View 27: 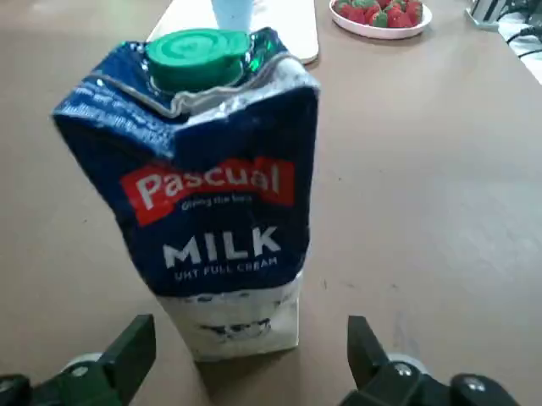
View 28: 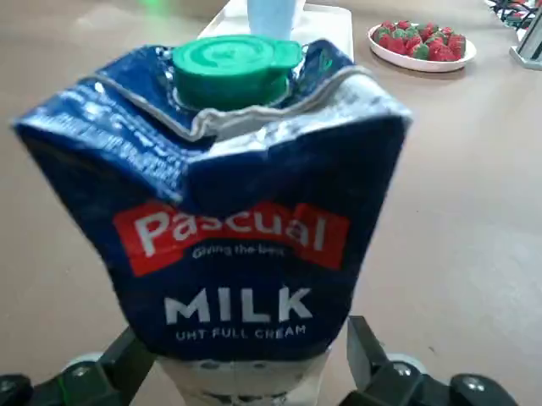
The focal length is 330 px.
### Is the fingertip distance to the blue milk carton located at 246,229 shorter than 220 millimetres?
Yes

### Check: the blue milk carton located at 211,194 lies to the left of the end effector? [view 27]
Yes

